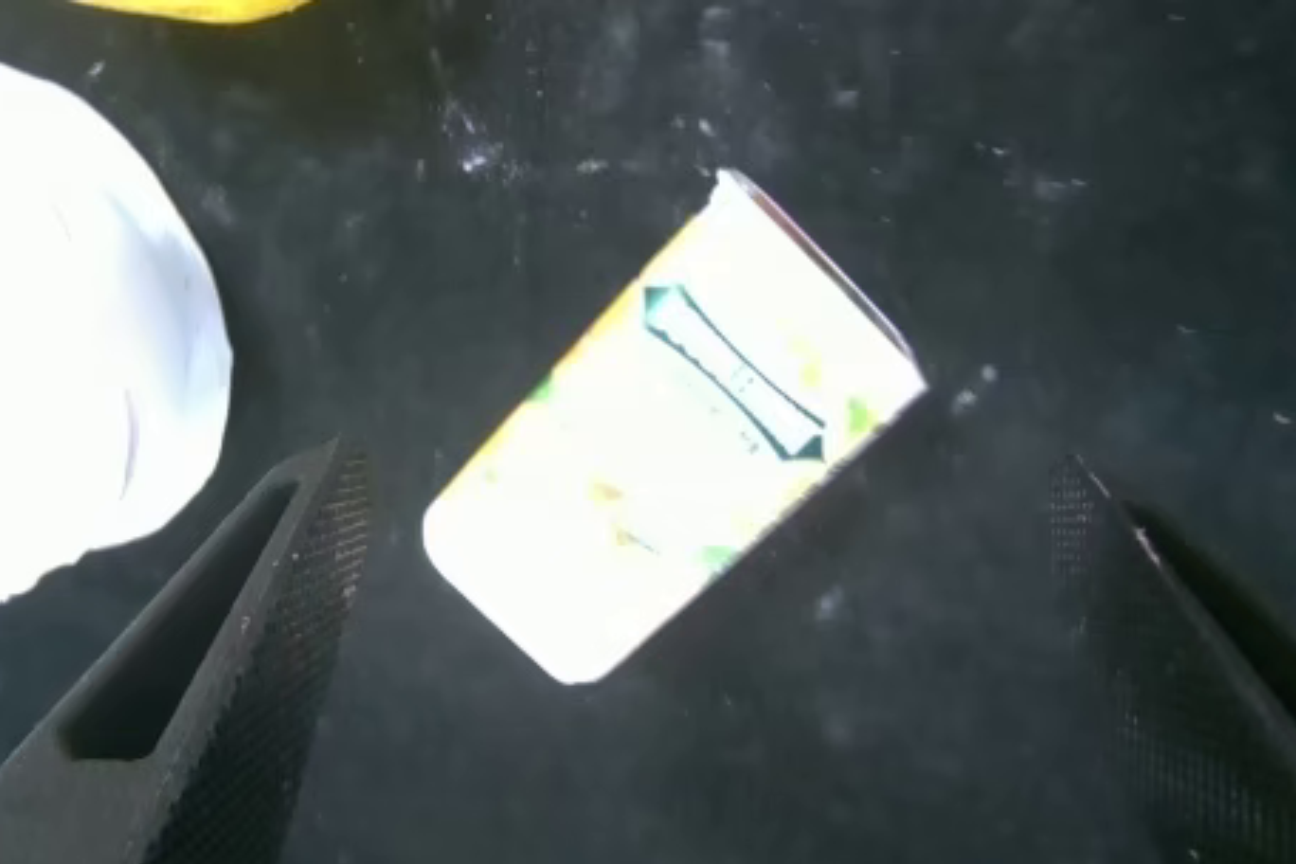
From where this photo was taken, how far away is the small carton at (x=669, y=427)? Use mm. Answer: 141 millimetres
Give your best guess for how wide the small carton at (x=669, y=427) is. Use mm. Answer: 42 millimetres
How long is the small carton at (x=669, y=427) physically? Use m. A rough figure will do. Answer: 0.08 metres
